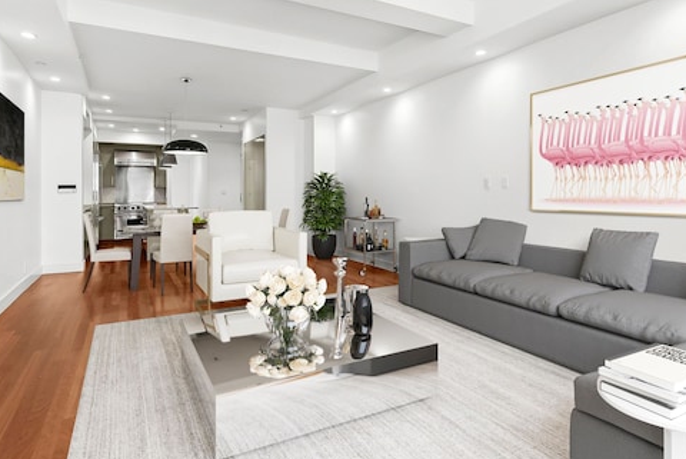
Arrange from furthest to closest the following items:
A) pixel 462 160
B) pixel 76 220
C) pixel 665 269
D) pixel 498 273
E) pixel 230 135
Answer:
pixel 230 135 > pixel 76 220 > pixel 462 160 > pixel 498 273 > pixel 665 269

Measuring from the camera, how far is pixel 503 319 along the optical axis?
323 cm

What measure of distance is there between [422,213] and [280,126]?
143 inches

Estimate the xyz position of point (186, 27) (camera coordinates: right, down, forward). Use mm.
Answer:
(-1639, -2121, 4317)

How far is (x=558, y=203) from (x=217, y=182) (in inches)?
378

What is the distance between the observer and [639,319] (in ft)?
7.88

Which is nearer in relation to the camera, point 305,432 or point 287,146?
point 305,432

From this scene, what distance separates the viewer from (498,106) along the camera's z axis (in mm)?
4445

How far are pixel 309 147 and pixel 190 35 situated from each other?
3.72 m

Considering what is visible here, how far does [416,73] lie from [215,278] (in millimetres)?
3398

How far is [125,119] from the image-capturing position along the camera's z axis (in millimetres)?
8973

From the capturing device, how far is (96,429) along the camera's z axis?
212cm

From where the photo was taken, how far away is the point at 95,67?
5.33 metres

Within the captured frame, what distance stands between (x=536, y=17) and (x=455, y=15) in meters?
0.77

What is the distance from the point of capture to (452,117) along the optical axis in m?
5.07

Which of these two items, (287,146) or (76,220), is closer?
(76,220)

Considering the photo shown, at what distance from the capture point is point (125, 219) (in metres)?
10.3

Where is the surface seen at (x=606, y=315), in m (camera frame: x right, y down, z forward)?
(1.59, 0.51, 2.55)

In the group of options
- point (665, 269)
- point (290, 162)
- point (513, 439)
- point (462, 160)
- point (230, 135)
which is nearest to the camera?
point (513, 439)

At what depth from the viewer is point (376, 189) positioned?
669 centimetres

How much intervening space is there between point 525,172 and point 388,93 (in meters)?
2.71

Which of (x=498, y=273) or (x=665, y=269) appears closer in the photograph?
(x=665, y=269)

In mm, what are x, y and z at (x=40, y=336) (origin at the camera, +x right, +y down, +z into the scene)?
(-2383, 835, 3436)
